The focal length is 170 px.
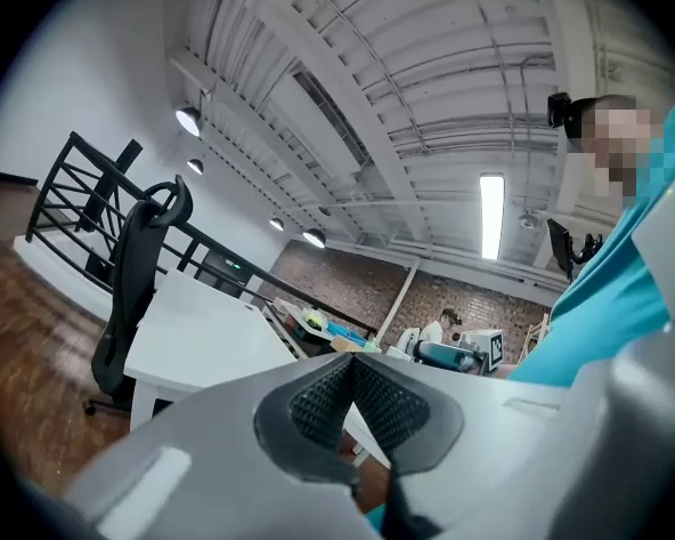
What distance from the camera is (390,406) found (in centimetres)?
7.0

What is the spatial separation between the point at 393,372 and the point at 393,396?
0.040ft

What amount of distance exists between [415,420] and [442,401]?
15 mm

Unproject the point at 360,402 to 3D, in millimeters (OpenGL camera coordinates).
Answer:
(14, -84, -92)

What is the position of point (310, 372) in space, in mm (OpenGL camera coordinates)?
(-14, -51, -77)

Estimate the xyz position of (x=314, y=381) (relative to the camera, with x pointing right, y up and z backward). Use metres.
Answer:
(-0.011, -0.053, -0.073)

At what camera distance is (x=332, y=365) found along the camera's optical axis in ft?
0.29

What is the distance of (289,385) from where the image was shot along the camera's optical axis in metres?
0.07

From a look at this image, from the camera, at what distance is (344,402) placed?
0.09 meters

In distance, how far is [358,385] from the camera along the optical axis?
0.10 metres

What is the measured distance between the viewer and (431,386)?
61mm

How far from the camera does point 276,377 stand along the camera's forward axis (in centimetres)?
7.2

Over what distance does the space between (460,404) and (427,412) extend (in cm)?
1.3

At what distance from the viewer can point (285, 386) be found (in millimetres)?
66

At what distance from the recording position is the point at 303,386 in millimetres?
68
